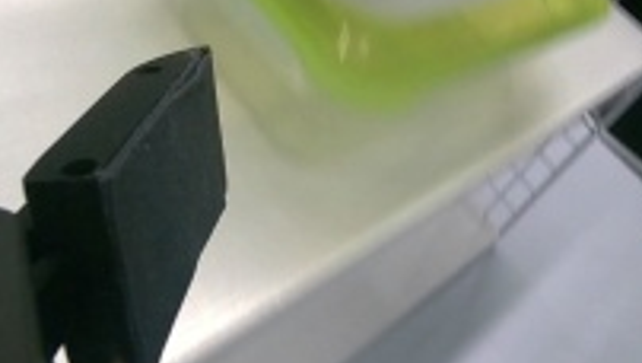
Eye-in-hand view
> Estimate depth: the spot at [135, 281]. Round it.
Roughly 8 centimeters.
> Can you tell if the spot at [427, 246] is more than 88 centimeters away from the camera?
No
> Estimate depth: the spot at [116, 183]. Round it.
Roughly 7 centimeters from the viewpoint.
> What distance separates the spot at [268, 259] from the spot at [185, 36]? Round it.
It's about 9 centimeters.
